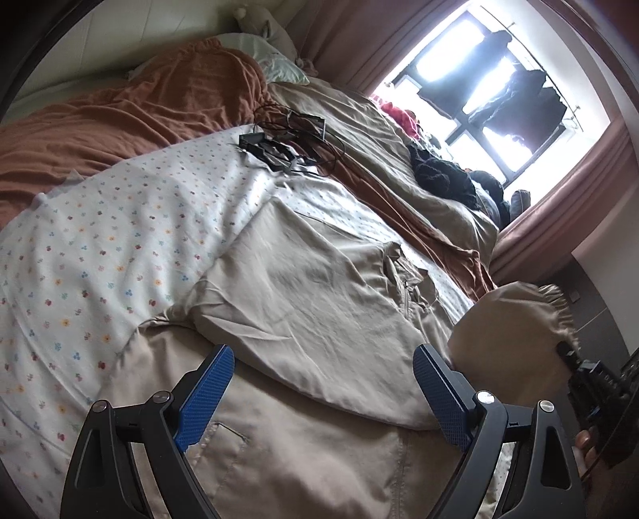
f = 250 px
- Distance of the spot at pixel 185,361 relative to the rust blanket near 160,104? I need it in centimeters. Tell me briefly.
- Looks like 57.3 centimeters.
- Hey, which is nearer the camera, the spot at pixel 482,216 or the rust blanket near 160,104? Tell me briefly.
- The rust blanket near 160,104 sits closer.
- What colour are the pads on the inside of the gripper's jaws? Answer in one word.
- Blue
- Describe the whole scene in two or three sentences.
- A gripper with two dark jaws is held over a bed where a beige garment lies spread out on a white sheet with a small coloured pattern. Rumpled bedding and some dark cables lie further back on the bed. Behind it is a bright window with curtains and dark clothes hanging in front of the glass.
- Let me know the depth of the spot at pixel 518,166. I need it in centimeters. Tell me briefly.
- 169.1 centimeters or so.
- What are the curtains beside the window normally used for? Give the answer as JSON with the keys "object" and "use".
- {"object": "curtains", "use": "covering a window to block light and give privacy"}
